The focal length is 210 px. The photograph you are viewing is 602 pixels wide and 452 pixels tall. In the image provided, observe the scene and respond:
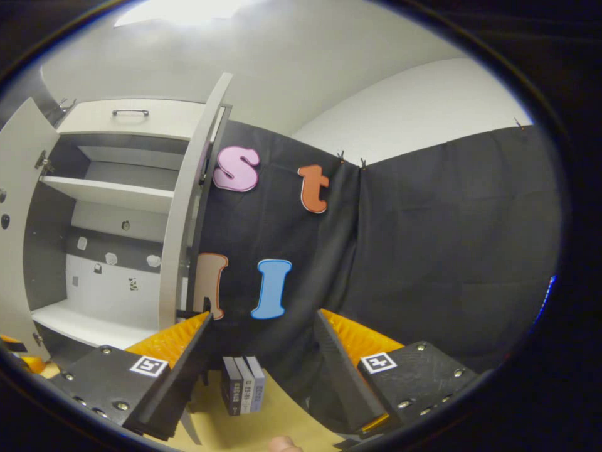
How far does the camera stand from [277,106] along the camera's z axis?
4.990ft

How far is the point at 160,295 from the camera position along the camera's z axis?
5.51 inches

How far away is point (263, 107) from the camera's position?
151.9cm

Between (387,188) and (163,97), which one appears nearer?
(163,97)

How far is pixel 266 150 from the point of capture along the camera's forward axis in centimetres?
87.1

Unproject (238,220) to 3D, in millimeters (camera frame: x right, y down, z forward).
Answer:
(-250, -25, 774)

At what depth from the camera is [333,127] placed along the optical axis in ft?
4.772

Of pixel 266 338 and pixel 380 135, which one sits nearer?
pixel 266 338

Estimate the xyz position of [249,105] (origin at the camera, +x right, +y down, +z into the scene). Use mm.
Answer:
(-403, -1266, 1480)

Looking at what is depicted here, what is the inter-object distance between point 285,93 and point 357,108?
2.042 ft

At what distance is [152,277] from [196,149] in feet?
2.086

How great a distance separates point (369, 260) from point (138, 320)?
41.34 inches

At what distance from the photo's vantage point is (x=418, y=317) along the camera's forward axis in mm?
636

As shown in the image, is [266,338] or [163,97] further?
[266,338]

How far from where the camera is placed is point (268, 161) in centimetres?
86.5

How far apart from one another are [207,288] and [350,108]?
1.704 m

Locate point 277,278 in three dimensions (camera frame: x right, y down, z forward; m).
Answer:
(-0.096, 0.257, 0.831)

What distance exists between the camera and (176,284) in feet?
0.488

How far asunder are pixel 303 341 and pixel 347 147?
1.394 metres

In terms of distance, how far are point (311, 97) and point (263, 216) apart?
1374 mm

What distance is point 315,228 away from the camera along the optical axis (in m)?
0.945

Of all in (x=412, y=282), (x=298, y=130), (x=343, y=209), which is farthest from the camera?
(x=298, y=130)

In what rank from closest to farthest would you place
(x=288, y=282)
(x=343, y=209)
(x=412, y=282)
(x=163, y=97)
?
(x=163, y=97) < (x=412, y=282) < (x=288, y=282) < (x=343, y=209)
